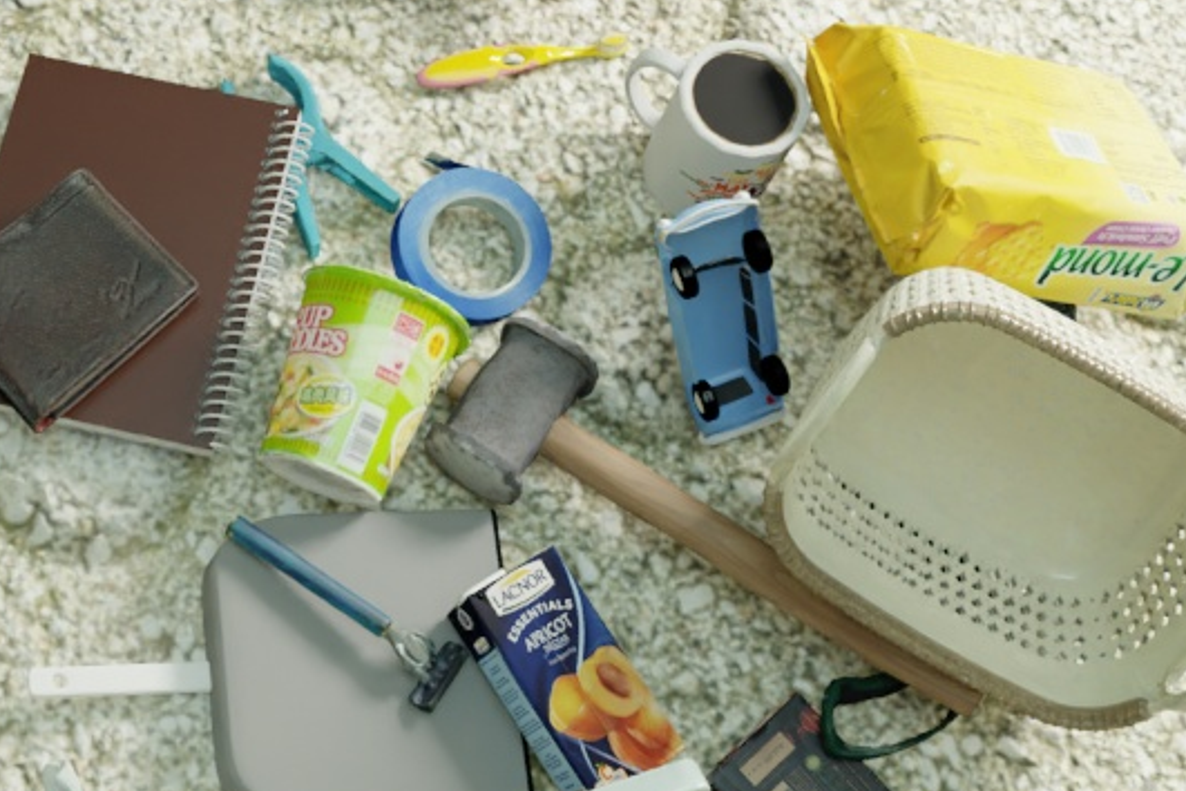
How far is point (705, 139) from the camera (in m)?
1.16
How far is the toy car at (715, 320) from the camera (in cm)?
112.7
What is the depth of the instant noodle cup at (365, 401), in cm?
110.9
